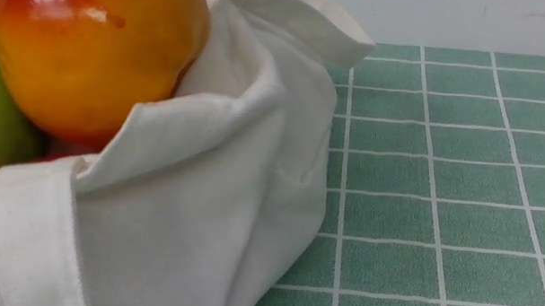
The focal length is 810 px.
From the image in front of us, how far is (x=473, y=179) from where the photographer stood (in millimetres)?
429

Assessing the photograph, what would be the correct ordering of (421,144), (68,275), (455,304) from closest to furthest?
(68,275)
(455,304)
(421,144)

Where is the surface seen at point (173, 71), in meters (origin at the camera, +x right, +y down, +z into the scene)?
(-0.034, -0.028, 0.279)

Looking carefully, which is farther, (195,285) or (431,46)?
(431,46)

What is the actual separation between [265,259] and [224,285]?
0.105 feet

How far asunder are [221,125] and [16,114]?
96 millimetres

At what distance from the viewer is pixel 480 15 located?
54.9 cm

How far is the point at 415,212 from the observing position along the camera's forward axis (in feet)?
1.311

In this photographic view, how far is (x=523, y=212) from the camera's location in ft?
1.331

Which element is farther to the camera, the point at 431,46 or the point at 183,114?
the point at 431,46

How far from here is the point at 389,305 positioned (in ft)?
1.127

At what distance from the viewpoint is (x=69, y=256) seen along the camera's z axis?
0.705 feet

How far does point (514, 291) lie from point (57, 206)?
0.725 ft

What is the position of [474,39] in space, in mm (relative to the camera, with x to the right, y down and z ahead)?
(138, -77, 560)

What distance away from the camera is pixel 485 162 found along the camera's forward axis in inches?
17.48

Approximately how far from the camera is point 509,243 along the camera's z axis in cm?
38.4

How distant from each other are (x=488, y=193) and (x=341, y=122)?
0.313 feet

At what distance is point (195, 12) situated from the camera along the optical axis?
0.284 metres

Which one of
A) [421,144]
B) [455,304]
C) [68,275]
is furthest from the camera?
[421,144]

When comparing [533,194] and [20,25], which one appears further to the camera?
[533,194]

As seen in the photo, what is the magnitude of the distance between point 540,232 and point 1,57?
0.847ft

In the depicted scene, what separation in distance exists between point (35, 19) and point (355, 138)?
228mm

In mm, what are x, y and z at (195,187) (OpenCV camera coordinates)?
(-25, 11, 264)
